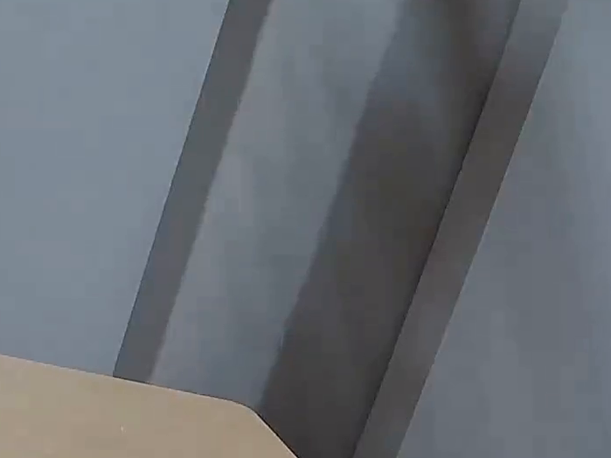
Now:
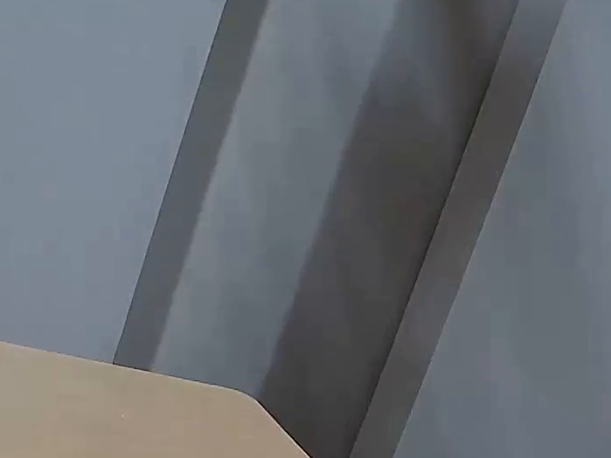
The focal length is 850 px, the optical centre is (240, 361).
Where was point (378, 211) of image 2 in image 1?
[377, 221]
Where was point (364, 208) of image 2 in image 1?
[363, 217]
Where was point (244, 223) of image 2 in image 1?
[244, 232]
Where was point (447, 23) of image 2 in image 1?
[447, 33]
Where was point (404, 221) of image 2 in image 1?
[403, 230]
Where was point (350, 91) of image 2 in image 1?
[350, 101]
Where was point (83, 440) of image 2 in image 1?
[83, 454]
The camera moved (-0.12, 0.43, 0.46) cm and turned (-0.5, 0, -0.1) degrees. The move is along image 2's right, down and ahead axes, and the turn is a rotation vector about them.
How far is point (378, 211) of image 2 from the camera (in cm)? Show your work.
Same point in image 1: (377, 221)
Lens distortion: small
Without the rotation = (377, 221) rotated by (0.5, 0, 0.1) degrees = (377, 214)
Disparity in y = 214 - 211 = 3 px, too small to triangulate
Estimated depth: about 215.7 cm
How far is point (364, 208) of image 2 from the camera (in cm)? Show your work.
Same point in image 1: (363, 217)
Lens distortion: small
Without the rotation = (363, 217) rotated by (0.5, 0, 0.1) degrees = (363, 210)
Disparity in y = 210 - 208 = 2 px, too small to triangulate
Estimated depth: about 213.9 cm
